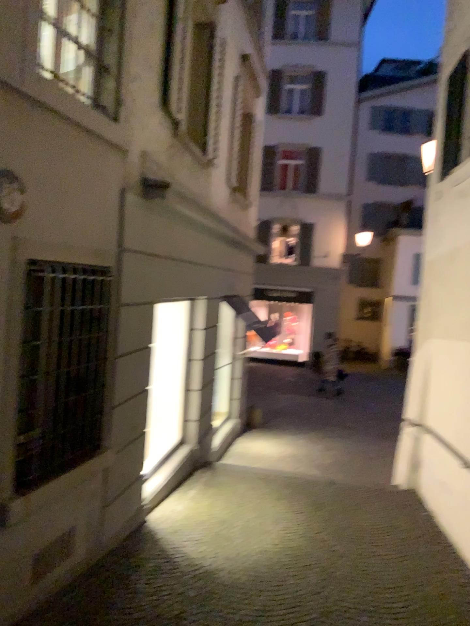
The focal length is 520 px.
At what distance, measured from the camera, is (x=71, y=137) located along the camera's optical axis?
3.38 m

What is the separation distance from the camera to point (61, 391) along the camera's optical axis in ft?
12.2

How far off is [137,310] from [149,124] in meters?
1.63

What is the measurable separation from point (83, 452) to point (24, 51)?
8.71 feet

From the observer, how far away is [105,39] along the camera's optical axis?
388 cm

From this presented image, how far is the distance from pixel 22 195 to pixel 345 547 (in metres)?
4.02

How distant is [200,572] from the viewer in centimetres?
411

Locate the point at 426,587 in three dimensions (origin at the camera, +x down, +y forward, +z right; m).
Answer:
(2.24, 4.16, 1.53)

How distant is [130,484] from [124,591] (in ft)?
3.81

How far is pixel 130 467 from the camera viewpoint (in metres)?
4.75

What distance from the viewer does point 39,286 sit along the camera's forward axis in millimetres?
3102

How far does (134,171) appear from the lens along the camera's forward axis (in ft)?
14.2

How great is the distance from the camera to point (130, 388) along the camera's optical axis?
4664 millimetres

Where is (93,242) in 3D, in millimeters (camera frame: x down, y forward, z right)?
(-463, 3764, -1018)

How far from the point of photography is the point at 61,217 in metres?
3.33

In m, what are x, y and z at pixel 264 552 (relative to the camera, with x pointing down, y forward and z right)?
(2.15, 4.55, 0.26)
